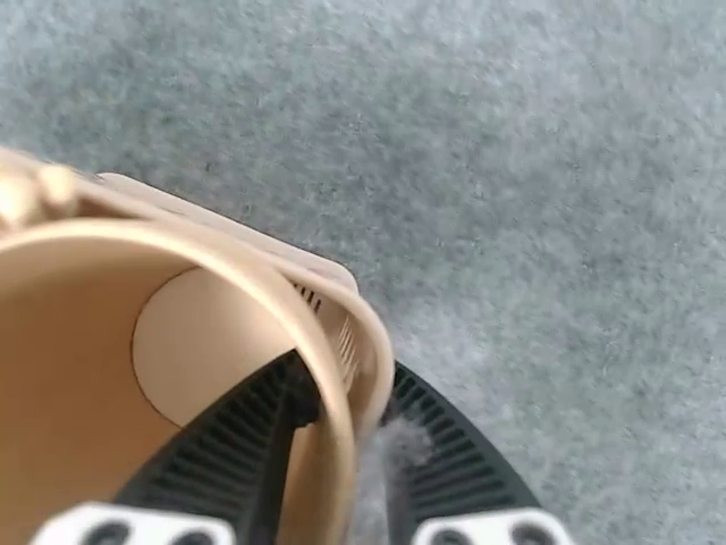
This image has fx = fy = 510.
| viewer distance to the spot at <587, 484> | 10 in |
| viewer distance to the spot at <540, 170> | 10 in |
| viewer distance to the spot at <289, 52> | 9 in |
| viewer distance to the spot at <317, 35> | 9 in |
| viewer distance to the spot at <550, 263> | 10 in |
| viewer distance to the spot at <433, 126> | 10 in |
